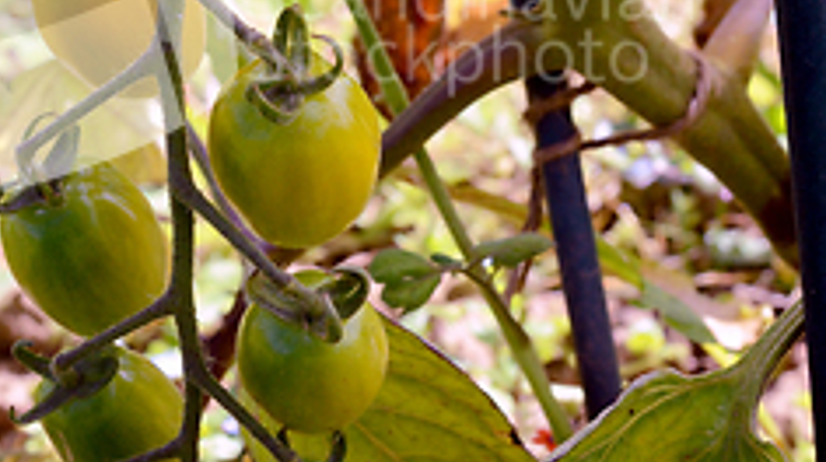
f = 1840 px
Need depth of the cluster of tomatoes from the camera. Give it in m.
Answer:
0.270m
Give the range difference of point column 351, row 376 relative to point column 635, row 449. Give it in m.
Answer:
-0.067m
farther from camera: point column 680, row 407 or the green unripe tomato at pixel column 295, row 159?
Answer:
point column 680, row 407
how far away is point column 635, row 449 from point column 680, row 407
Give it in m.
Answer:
0.012m
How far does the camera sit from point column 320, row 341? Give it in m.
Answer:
0.277m
